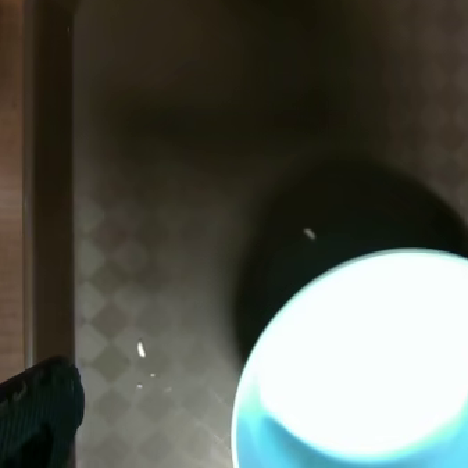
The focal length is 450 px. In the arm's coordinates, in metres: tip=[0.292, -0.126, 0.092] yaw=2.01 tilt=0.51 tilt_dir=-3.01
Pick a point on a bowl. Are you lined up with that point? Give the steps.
Bowl: pixel (396, 364)
Going straight down, the gripper lands at: (245, 303)
Error right in the picture ≈ 0.066 m
Error up in the picture ≈ -0.028 m
Picture right, in the arm's axes = (cos(yaw), sin(yaw)) = (cos(2.01), sin(2.01)) = (-0.425, 0.905)
Picture up, in the arm's axes = (-sin(yaw), cos(yaw)) = (-0.905, -0.425)
Move = error right × picture right + error up × picture up = 0.066 × (-0.425, 0.905) + (-0.028) × (-0.905, -0.425) = (-0.003, 0.072) m
New position = tip + move = (0.292, -0.126) + (-0.003, 0.072) = (0.289, -0.054) m
Length of the move = √((-0.003)² + 0.072²) = 0.072 m
Lined up (within 0.02 m)? 0.072 ≥ 0.02, so no
